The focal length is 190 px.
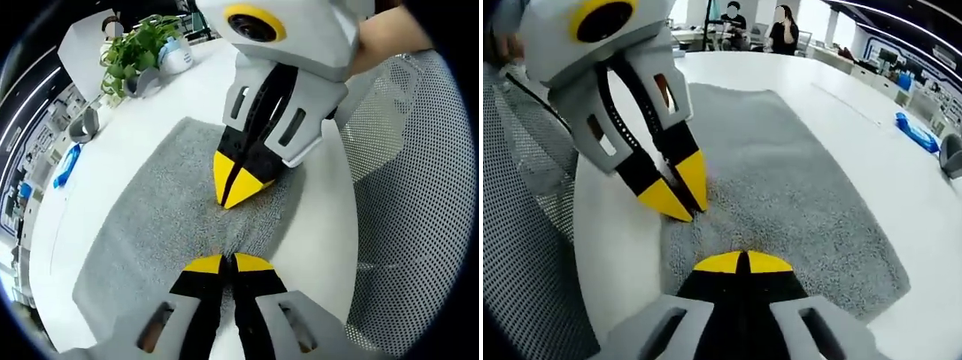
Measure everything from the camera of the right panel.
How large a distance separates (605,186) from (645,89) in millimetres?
119

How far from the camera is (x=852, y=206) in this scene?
15.1 cm

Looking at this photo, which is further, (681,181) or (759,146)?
(759,146)

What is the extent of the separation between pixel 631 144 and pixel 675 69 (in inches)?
2.14

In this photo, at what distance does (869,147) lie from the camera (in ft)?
0.804

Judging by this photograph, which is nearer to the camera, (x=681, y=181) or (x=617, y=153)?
(x=617, y=153)

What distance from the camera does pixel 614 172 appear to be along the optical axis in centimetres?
10.2

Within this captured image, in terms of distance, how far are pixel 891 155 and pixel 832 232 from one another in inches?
10.17

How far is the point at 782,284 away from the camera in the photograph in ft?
0.234

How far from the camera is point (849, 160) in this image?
21.5 centimetres

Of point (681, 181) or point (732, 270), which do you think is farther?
point (681, 181)

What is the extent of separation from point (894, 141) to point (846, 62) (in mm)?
2810

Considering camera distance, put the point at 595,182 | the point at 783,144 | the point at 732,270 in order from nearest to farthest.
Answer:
1. the point at 732,270
2. the point at 595,182
3. the point at 783,144

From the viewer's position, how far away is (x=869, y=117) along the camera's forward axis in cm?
34.5

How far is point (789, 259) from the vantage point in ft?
0.392

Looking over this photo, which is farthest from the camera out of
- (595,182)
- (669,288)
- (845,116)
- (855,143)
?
(845,116)

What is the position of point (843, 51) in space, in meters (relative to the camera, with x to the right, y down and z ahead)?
(2.213, -2.366, 2.316)

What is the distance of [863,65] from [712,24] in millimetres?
2167

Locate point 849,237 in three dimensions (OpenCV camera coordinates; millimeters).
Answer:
(107, 51, 127)

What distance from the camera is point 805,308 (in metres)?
0.052

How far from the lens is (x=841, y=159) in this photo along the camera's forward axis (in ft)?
0.706

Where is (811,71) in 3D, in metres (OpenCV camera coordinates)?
(0.346, -0.422, 0.587)

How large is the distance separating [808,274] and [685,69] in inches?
21.04
